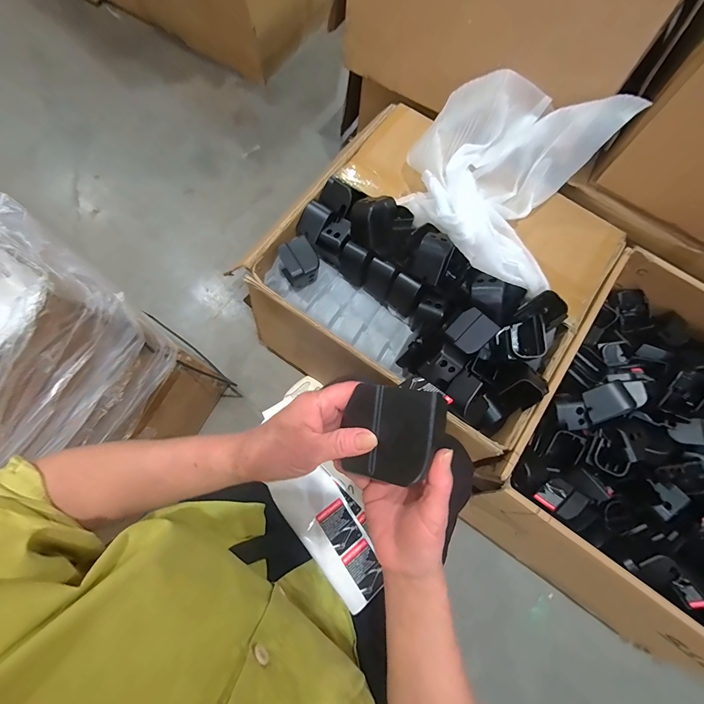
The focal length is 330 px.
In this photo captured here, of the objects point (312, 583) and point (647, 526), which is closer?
point (312, 583)

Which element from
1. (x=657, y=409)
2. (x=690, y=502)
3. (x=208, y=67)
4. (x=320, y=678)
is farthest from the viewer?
(x=208, y=67)

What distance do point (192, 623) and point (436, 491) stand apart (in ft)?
0.588

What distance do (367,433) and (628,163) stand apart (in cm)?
76.8

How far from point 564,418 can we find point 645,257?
0.404 m

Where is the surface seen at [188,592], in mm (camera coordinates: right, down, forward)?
(-108, 159, 220)

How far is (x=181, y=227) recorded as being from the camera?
102.5 centimetres

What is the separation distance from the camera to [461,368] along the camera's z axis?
58.3 cm

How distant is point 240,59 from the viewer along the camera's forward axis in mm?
1186

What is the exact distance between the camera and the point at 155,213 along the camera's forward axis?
104.7cm

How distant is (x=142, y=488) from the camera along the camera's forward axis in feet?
0.879

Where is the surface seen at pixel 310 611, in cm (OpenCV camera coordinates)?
(-4.1, 25.8, 33.1)

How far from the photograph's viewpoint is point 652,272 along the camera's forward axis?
28.12 inches

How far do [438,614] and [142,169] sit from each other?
4.624 ft

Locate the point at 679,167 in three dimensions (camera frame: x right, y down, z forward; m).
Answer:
(0.592, -0.333, 0.599)

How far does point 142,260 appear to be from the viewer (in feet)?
2.762

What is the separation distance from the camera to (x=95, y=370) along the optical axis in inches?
16.25

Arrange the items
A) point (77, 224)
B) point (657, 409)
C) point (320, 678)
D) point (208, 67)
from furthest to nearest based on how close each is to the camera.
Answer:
1. point (208, 67)
2. point (77, 224)
3. point (657, 409)
4. point (320, 678)

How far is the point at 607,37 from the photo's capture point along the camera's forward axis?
0.549 metres

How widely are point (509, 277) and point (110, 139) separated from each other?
4.924ft

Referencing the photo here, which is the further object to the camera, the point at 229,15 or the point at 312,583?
the point at 229,15

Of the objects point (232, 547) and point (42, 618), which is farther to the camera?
point (232, 547)

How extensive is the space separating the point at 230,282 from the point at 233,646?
0.853m
